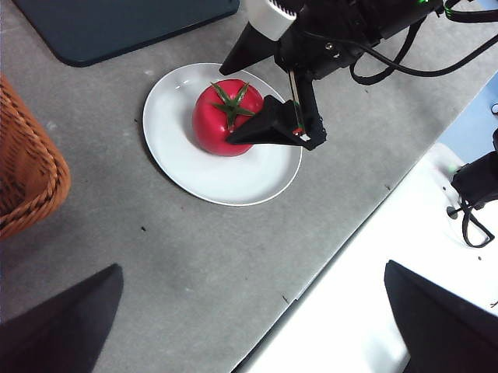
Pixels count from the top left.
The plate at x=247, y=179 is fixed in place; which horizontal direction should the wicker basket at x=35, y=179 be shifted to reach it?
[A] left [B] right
B
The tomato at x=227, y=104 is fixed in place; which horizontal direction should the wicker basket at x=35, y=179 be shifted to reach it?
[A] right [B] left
A
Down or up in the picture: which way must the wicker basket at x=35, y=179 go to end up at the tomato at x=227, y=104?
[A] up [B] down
A
